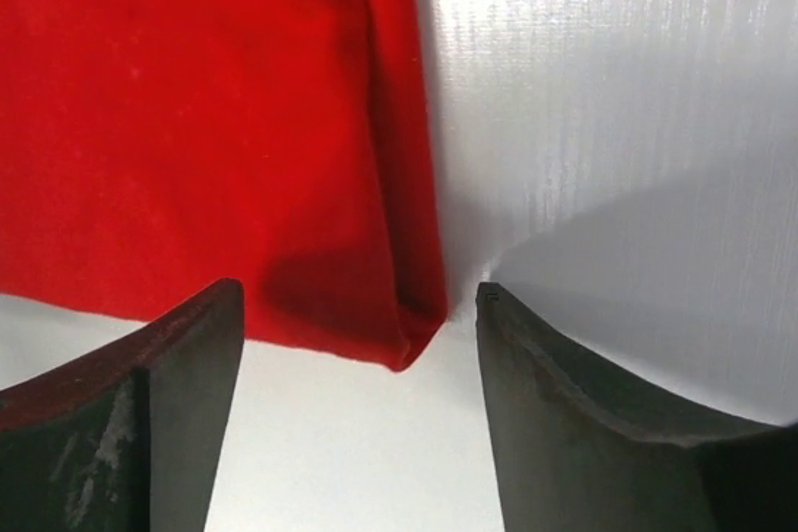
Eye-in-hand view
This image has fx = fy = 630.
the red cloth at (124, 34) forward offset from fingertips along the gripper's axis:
2.5 inches.
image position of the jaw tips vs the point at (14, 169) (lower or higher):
Lower.
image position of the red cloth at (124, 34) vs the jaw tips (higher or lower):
Higher.
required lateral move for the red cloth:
Left.
